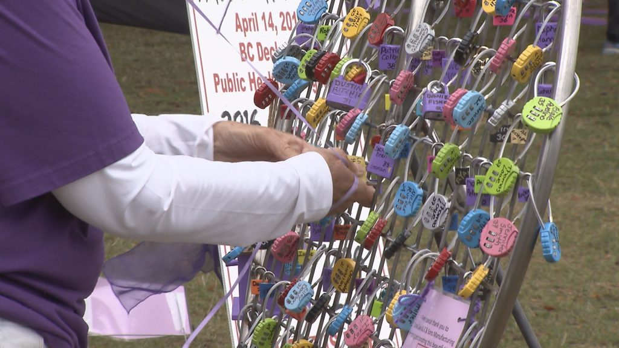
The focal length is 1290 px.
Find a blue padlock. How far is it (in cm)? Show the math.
Location: (550, 242)
Edges: (547, 222), (552, 262)
Size in the image = √((552 - 547)² + (262 - 222)²) = 40 px
Actual size ≈ 4.3 cm
Depth = focal length · actual size / size in the image = 1290 · 4.3 / 40 = 138.7 cm
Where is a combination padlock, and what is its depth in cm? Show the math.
Location: (542, 115)
Edges: (521, 116), (563, 114)
Size in the image = √((563 - 521)² + (116 - 114)²) = 42 px
Actual size ≈ 4.4 cm
Depth = focal length · actual size / size in the image = 1290 · 4.4 / 42 = 135.1 cm
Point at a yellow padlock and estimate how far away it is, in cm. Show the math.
Location: (526, 64)
Edges: (515, 80), (539, 47)
Size in the image = √((539 - 515)² + (80 - 47)²) = 41 px
Actual size ≈ 4.5 cm
Depth = focal length · actual size / size in the image = 1290 · 4.5 / 41 = 141.6 cm
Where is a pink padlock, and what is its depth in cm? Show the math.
Location: (498, 237)
Edges: (488, 254), (508, 220)
Size in the image = √((508 - 488)² + (254 - 220)²) = 39 px
Actual size ≈ 4.4 cm
Depth = focal length · actual size / size in the image = 1290 · 4.4 / 39 = 145.5 cm
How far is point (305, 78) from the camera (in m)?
1.76
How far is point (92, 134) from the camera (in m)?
1.36
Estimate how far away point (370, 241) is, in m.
1.61
